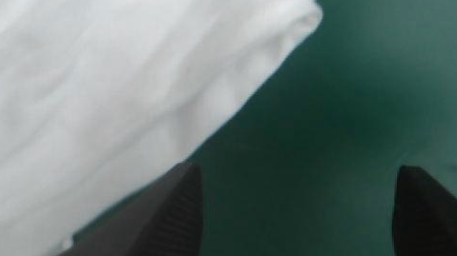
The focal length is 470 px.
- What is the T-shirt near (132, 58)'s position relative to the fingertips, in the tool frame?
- left: 5.2 centimetres; up: 2.6 centimetres; forward: 3.7 centimetres
